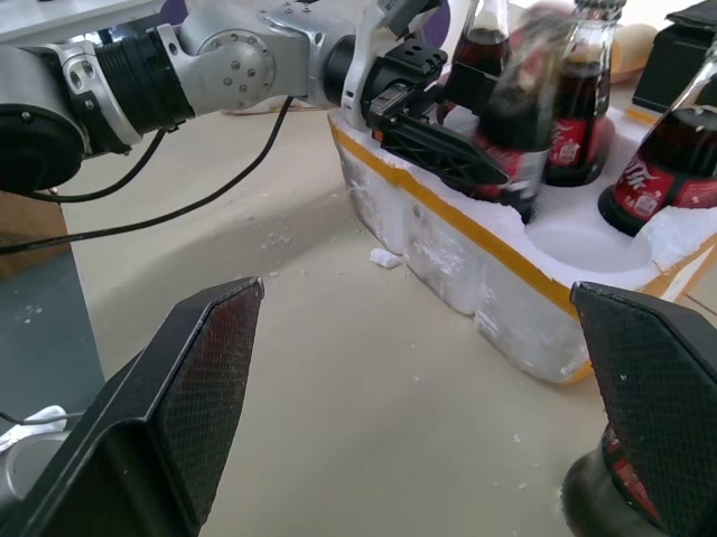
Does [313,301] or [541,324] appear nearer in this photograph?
[541,324]

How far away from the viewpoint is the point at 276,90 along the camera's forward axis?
300mm

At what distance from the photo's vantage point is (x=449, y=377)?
11.72 inches

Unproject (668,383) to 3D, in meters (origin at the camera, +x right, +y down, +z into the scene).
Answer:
(0.050, 0.018, 0.069)

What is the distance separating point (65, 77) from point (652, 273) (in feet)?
1.079

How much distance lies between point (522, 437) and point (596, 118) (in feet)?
0.687

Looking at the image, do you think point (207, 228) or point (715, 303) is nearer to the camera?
point (715, 303)

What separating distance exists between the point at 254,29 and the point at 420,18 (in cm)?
10.1

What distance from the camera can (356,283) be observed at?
35.9cm

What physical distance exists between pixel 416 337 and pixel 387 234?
0.286 feet

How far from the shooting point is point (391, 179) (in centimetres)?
29.4

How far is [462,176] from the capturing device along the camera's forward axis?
26.6 cm

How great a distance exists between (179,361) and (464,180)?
9.12 inches

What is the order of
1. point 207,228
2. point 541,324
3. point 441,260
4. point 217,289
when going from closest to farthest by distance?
point 217,289
point 541,324
point 441,260
point 207,228

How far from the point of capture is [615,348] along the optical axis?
0.084 m

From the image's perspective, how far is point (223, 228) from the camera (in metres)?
0.415

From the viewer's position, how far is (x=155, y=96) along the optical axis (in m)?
0.266

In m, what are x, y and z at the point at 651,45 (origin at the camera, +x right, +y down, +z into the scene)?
(0.346, -0.257, 0.504)

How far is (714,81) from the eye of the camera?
0.217m

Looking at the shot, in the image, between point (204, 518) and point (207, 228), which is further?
point (207, 228)

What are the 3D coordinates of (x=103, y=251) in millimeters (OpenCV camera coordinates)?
(-229, -15, 405)

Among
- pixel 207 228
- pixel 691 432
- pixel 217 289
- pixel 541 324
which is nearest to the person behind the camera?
pixel 691 432
